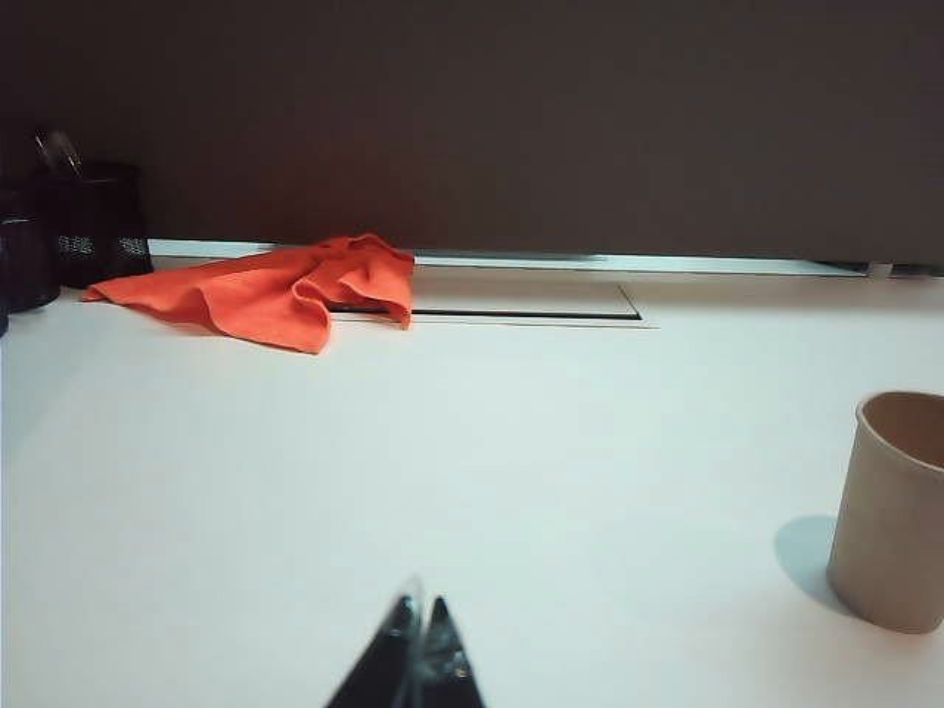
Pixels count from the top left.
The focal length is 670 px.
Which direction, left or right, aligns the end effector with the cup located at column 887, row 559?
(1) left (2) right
(2) right
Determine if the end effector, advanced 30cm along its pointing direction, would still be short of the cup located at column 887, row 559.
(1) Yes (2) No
(2) No
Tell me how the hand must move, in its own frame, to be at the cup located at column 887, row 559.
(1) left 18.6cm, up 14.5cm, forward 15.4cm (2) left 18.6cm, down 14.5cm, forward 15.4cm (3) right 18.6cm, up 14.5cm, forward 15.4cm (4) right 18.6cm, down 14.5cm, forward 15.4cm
(4) right 18.6cm, down 14.5cm, forward 15.4cm
